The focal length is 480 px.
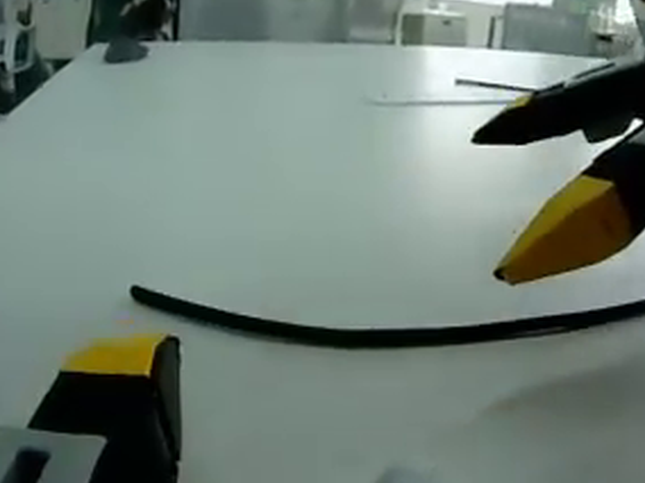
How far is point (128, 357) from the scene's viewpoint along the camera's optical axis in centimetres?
10.3

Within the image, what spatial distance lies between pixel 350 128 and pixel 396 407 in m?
0.359

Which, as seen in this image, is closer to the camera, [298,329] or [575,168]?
[298,329]

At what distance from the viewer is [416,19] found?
3.476 m

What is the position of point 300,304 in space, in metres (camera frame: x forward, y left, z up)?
(0.232, 0.011, -0.031)

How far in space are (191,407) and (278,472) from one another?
4.3 centimetres

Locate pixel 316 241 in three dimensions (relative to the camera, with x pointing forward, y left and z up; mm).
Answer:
(285, 3, 0)

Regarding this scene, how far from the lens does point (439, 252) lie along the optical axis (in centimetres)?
27.5

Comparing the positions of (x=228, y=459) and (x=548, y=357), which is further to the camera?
(x=548, y=357)

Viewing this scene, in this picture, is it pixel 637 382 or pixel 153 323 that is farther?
pixel 153 323

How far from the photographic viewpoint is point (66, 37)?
14.663 feet

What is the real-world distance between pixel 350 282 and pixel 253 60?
0.706 m

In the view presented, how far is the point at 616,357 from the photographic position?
186 millimetres

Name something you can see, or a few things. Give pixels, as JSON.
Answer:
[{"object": "black cable", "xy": [466, 332]}]

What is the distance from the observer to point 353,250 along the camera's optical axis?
0.277 m

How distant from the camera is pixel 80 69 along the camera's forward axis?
0.724m

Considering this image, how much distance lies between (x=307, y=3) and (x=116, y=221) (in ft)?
3.337

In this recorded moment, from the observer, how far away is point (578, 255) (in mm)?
151
